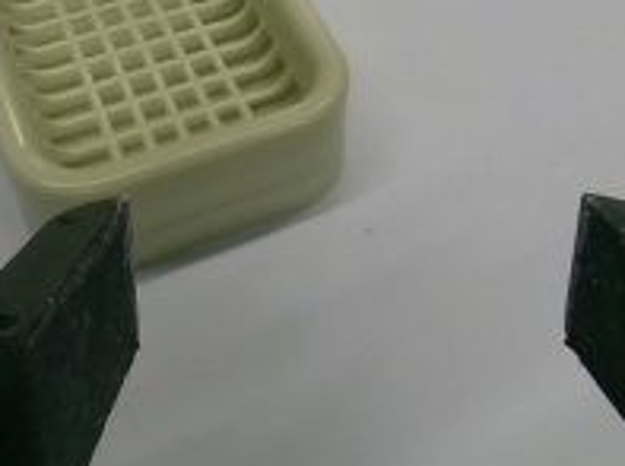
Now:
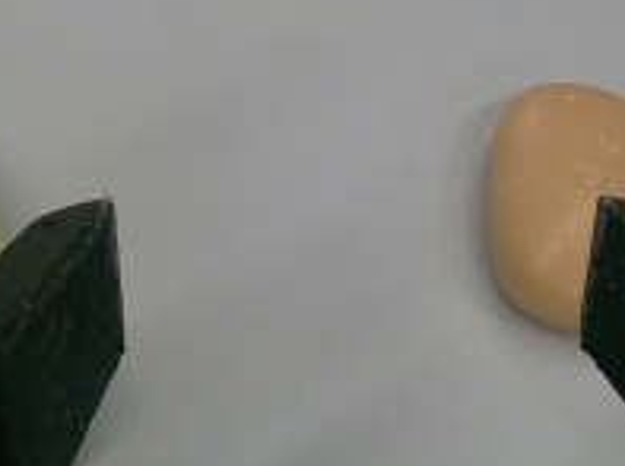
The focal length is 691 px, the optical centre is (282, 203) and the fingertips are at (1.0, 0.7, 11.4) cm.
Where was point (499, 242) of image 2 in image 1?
out of view
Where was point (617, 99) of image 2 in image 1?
out of view
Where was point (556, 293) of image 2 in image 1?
out of view
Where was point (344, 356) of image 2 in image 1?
[599, 154]
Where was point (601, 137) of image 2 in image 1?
out of view
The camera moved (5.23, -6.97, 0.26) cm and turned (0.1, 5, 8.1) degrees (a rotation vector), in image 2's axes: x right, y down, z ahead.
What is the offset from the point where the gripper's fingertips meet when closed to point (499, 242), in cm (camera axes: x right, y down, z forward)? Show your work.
Match in image 1: out of view, so can't triangulate
Depth by eye ≈ 20.7 cm
Right of the camera = (x - centre x) * depth / focal length = (499 - 282) * 20.7 / 691 = 6.5 cm
Down from the camera = (y - centre y) * depth / focal length = (242 - 203) * 20.7 / 691 = 1.2 cm
From the fingertips = (right, down, depth) - fingertips = (6.5, 1.2, 20.7) - (1.0, 0.7, 11.4) = (5.5, 0.5, 9.3) cm
Between the fingers? no
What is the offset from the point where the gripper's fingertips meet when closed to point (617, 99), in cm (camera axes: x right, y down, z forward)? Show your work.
Match in image 1: out of view, so can't triangulate
Depth by eye ≈ 22.8 cm
Right of the camera = (x - centre x) * depth / focal length = (617 - 282) * 22.8 / 691 = 11.1 cm
Down from the camera = (y - centre y) * depth / focal length = (99 - 203) * 22.8 / 691 = -3.4 cm
From the fingertips = (right, down, depth) - fingertips = (11.1, -3.4, 22.8) - (1.0, 0.7, 11.4) = (10.1, -4.1, 11.4) cm
Between the fingers? no
